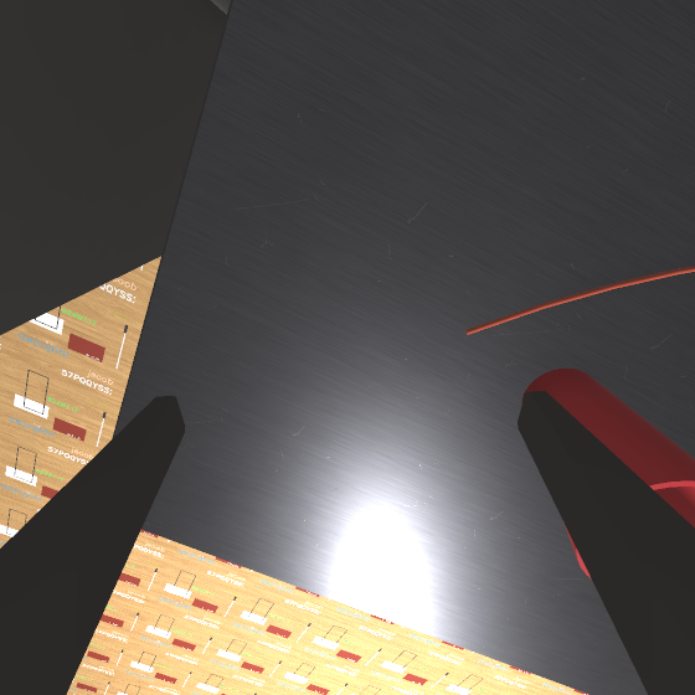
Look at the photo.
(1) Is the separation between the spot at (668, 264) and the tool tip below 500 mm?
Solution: Yes
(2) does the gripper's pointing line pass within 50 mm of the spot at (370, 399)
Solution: No
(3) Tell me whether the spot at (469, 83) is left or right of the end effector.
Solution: right
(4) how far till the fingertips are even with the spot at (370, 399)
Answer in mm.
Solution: 129
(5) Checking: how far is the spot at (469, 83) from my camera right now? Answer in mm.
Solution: 207
